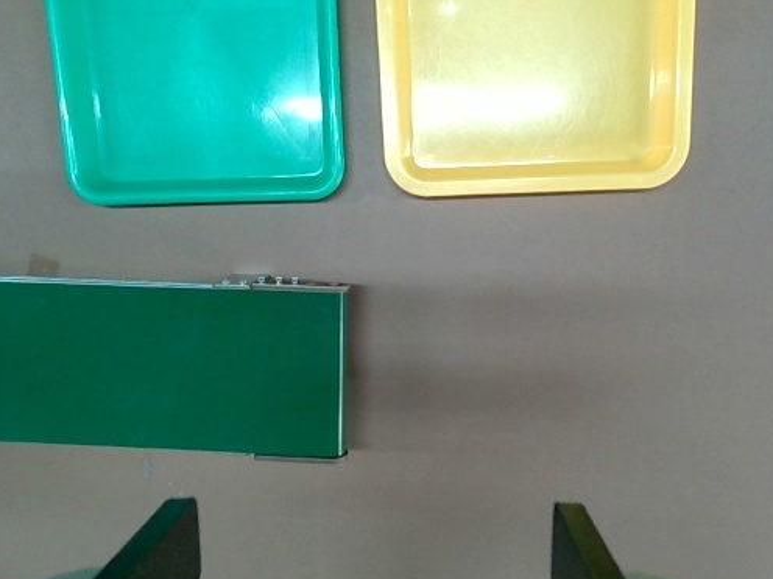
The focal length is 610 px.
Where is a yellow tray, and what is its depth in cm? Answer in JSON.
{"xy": [536, 39], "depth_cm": 53.0}
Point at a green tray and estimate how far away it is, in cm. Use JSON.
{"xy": [194, 30], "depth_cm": 53.9}
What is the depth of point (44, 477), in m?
0.622
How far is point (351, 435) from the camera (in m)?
0.602
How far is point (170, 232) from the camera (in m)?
0.573
